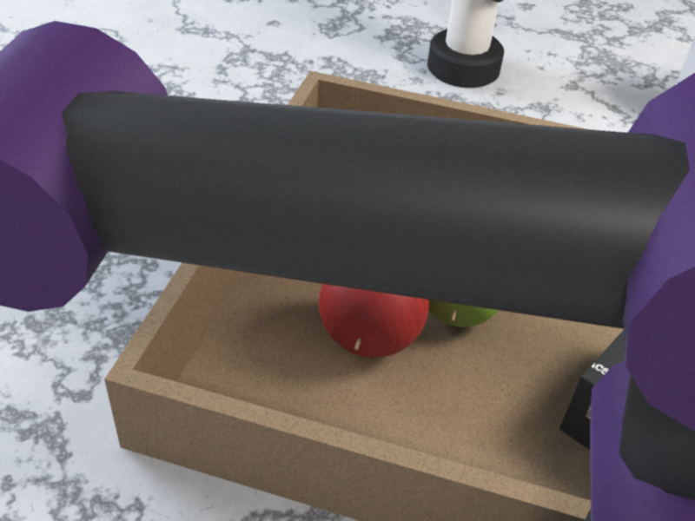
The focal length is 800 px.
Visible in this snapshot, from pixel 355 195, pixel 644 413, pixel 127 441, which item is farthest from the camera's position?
pixel 127 441

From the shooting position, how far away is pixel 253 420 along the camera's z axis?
0.480m

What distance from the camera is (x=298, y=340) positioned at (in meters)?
0.622

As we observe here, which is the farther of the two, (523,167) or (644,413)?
(644,413)

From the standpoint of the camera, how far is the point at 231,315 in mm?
637

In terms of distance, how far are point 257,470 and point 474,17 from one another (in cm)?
57.2

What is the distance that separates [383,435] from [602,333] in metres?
0.210

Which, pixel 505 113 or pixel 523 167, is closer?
pixel 523 167

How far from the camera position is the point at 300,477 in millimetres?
504

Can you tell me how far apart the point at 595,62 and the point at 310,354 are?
0.587 metres

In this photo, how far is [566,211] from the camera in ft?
0.745

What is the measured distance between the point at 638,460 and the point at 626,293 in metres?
0.094

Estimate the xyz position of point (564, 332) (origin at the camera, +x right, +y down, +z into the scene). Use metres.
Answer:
(0.175, 0.058, 0.646)

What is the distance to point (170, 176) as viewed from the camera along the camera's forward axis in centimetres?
26.5

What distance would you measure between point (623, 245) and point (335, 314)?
362 mm

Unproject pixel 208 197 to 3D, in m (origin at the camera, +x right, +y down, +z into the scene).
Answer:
(-0.045, -0.021, 0.261)

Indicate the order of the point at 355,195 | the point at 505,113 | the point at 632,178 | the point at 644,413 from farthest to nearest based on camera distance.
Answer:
the point at 505,113 > the point at 644,413 > the point at 355,195 > the point at 632,178

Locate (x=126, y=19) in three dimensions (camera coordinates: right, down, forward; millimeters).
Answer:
(-272, -296, 986)

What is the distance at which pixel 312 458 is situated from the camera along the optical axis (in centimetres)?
48.7

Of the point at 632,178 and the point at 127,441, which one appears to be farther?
the point at 127,441

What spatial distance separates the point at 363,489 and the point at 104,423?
194 millimetres

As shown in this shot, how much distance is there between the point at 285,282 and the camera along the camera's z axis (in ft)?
2.191

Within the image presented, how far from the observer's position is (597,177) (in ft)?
0.747
